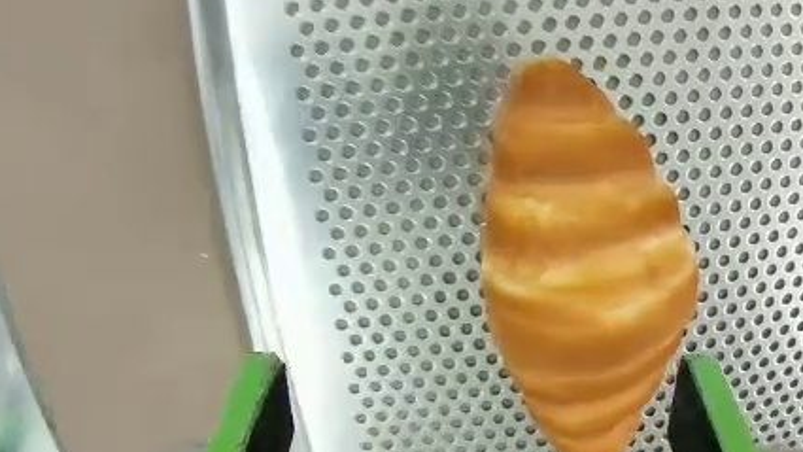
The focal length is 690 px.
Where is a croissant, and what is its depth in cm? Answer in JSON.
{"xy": [590, 267], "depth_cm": 19.1}
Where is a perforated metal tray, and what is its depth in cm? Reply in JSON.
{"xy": [785, 0], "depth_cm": 21.7}
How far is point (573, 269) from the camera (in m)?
0.191
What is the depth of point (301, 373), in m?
0.242
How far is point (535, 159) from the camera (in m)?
0.194
